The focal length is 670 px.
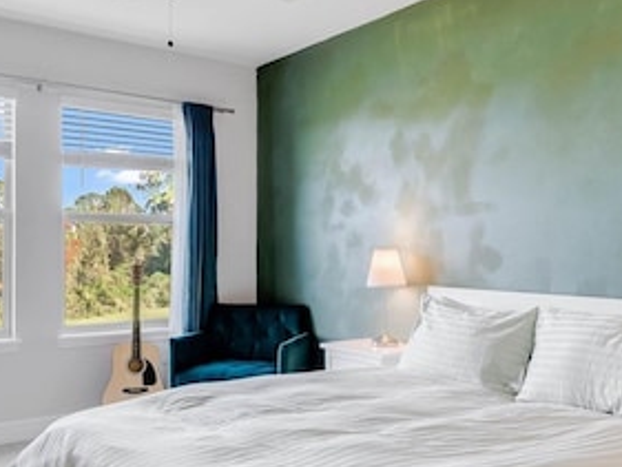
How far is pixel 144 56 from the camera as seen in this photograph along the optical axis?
4.86 meters

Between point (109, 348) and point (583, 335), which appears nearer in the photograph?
point (583, 335)

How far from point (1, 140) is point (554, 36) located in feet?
11.1

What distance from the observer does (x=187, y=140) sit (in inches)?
195

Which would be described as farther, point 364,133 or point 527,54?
point 364,133

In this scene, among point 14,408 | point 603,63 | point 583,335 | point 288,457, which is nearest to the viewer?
point 288,457

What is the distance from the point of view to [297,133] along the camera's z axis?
5.03 metres

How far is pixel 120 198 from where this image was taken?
4838mm

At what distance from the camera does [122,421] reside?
229 centimetres

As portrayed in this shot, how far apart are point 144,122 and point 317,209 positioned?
1.41 m

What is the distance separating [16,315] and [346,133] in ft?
8.08

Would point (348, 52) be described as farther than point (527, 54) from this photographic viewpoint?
Yes

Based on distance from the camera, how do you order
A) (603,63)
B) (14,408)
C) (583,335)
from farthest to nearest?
(14,408) > (603,63) > (583,335)

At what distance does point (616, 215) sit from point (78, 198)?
11.1 feet

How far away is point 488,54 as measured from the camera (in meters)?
3.60

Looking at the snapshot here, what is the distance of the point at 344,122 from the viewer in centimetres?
460

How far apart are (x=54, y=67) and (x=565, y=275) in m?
3.43

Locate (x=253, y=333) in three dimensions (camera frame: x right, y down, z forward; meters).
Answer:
(-0.41, 0.72, 4.82)

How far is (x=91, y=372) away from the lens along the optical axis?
4650mm

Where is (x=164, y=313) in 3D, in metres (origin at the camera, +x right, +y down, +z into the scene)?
(-1.08, 0.59, 5.00)

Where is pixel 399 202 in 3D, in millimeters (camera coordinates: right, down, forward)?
(550, -190, 4172)

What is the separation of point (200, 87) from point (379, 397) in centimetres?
323

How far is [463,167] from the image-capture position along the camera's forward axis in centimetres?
374
